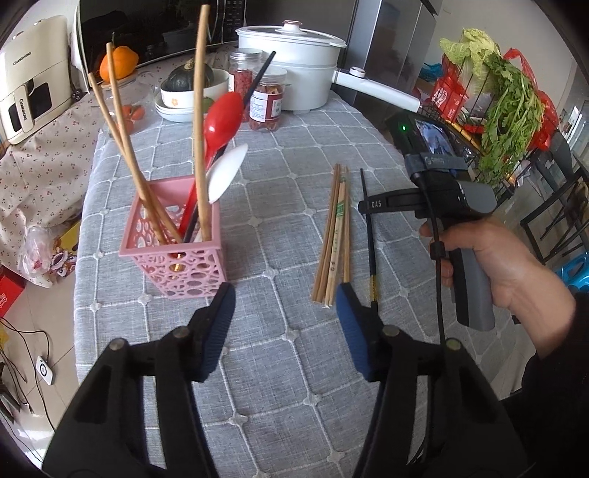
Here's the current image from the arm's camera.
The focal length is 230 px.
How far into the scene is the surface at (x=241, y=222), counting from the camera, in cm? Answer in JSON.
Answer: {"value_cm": 27.4}
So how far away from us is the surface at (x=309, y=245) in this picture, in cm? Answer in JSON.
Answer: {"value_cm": 26.6}
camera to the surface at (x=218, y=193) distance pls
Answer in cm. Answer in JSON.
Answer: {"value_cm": 15.3}
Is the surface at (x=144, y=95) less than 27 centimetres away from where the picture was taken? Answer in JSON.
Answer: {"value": false}
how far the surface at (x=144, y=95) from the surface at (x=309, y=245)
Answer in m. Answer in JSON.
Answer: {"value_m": 0.454}
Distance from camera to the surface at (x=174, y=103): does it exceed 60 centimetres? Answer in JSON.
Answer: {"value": false}
